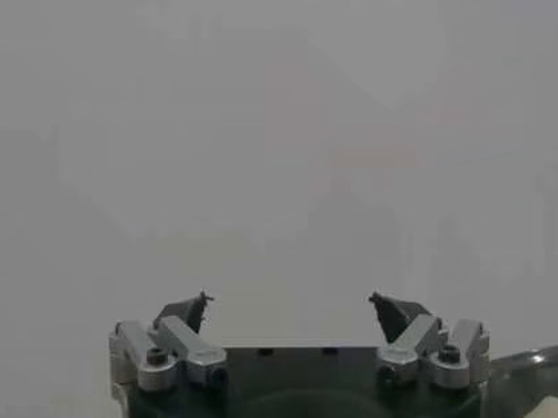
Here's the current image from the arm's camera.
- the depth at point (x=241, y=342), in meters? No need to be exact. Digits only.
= 0.61
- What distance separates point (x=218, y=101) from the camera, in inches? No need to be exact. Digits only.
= 24
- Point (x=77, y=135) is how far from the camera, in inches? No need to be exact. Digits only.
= 23
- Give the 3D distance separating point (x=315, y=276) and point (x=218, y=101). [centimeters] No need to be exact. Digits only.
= 28
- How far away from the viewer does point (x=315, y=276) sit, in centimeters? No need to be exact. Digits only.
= 62
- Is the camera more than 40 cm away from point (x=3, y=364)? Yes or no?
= yes
